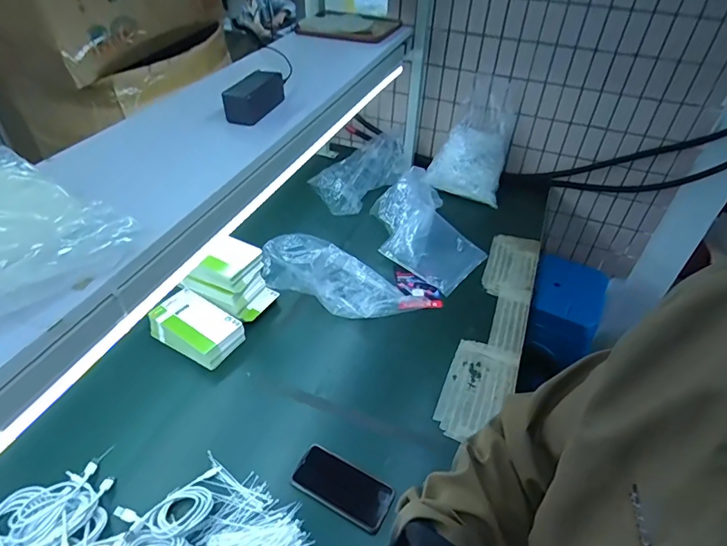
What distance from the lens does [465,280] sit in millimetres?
1092

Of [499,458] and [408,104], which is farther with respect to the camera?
[408,104]

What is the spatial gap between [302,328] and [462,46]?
88.5 cm

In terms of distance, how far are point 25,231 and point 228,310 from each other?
519 mm

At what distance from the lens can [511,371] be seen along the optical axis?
0.876 m

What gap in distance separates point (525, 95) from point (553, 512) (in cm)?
114.3

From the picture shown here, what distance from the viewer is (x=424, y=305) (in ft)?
3.389

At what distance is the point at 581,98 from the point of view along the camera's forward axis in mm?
1131

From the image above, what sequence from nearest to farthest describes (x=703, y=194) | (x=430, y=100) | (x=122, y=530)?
(x=122, y=530) < (x=703, y=194) < (x=430, y=100)

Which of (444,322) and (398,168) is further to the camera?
(398,168)

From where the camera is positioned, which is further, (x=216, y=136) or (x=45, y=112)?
(x=45, y=112)

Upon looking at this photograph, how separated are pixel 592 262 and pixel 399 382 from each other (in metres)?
0.873

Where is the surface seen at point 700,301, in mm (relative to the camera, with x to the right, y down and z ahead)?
(193, 16, 257)

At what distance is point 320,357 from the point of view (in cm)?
101.1

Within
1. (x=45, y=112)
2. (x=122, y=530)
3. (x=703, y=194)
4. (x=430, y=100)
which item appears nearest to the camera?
(x=122, y=530)

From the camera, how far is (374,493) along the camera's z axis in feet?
2.364

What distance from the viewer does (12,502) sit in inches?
27.41

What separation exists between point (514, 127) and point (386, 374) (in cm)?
79.8

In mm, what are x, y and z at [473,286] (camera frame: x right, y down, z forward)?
(265, 32, 1076)

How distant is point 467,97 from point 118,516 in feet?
4.180

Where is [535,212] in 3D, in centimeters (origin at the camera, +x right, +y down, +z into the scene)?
(52.5, -18.5, 136.6)

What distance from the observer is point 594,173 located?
1228 mm

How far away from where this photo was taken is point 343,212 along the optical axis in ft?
4.264
